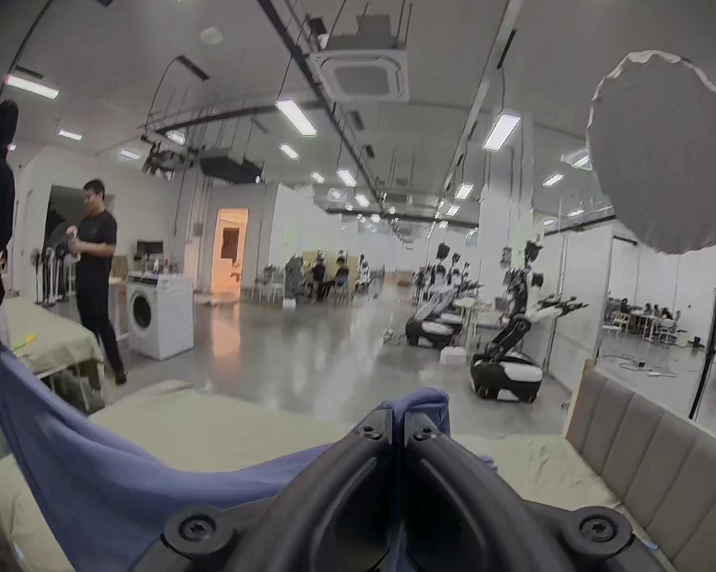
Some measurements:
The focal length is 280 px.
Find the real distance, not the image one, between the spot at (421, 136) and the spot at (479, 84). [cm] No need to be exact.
Approx. 376 cm.

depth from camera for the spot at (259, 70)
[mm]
Approx. 4808 mm.

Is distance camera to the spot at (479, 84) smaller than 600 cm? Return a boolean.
True

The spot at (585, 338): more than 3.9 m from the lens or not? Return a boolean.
False

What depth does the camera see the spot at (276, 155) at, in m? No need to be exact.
Approx. 7.83 m.

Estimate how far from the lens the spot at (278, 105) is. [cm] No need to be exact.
Approx. 379 cm.

